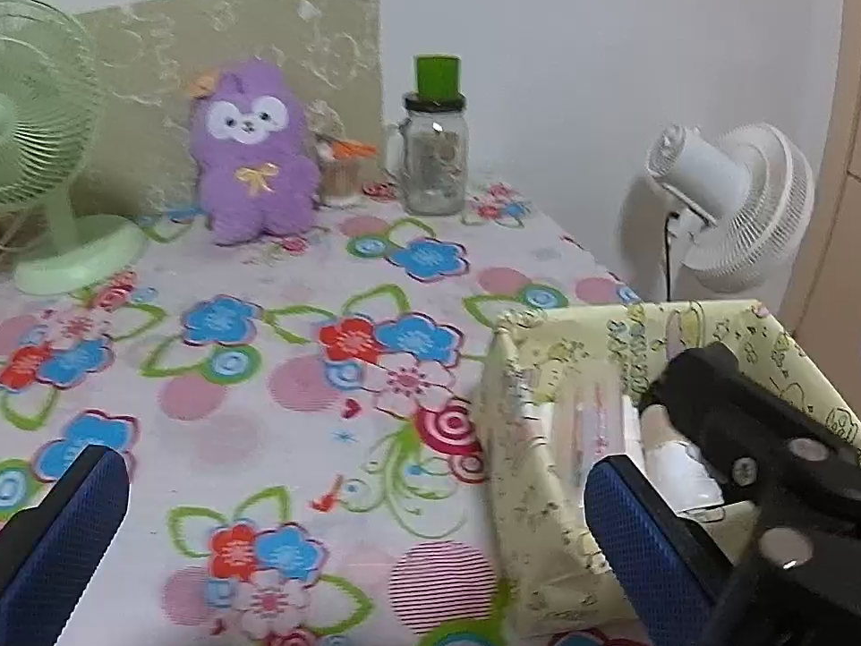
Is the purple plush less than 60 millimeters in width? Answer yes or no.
no

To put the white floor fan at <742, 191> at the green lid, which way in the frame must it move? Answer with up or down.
up

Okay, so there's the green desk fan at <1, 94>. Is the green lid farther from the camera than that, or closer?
farther

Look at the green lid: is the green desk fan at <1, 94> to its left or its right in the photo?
left

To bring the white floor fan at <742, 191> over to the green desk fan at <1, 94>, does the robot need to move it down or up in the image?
up

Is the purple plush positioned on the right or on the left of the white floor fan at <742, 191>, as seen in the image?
left

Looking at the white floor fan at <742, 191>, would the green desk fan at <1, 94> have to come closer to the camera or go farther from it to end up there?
farther

